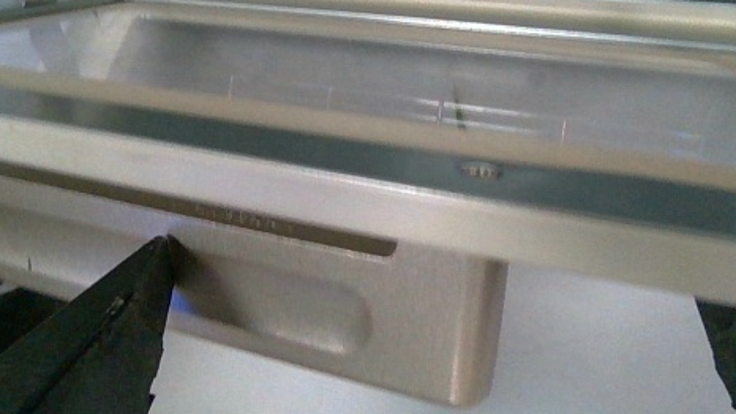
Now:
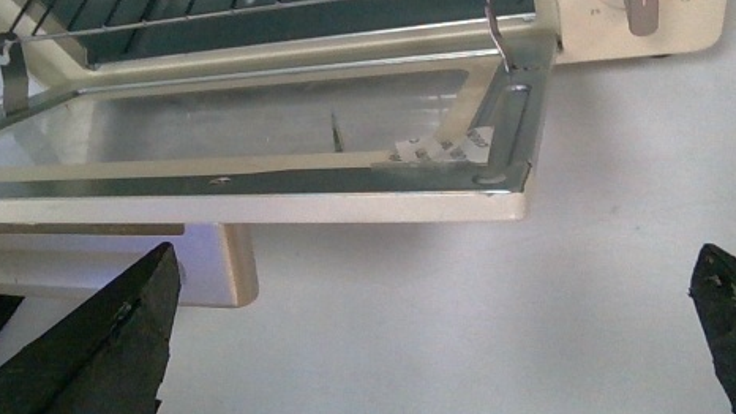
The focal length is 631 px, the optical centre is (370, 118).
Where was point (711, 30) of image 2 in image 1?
out of view
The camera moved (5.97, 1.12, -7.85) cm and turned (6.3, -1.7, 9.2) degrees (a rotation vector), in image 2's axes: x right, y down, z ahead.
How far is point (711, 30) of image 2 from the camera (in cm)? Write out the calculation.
In image 1: out of view, so can't triangulate
Estimated depth ≈ 25.2 cm
